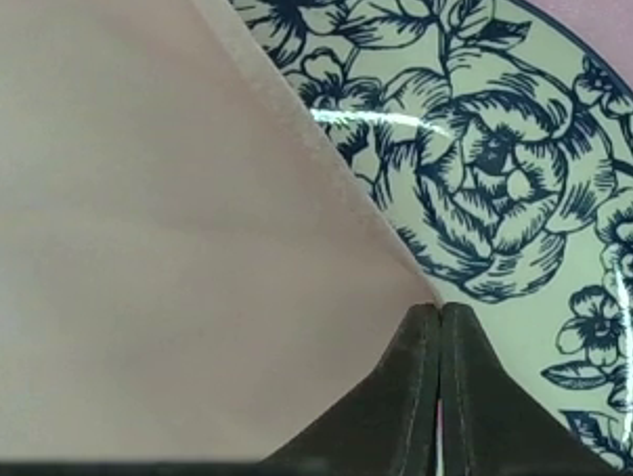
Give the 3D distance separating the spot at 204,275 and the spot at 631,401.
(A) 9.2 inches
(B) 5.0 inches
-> B
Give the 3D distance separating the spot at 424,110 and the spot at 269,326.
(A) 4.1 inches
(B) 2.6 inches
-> B
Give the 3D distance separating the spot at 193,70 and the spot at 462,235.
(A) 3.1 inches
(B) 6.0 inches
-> A
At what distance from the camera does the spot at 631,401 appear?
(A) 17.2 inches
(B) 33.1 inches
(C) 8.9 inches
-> C
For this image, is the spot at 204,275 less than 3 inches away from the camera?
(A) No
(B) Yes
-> A
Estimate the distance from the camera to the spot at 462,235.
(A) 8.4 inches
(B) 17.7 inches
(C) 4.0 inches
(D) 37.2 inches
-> A
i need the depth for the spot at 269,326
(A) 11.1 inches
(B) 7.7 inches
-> B
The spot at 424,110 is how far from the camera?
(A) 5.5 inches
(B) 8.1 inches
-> B
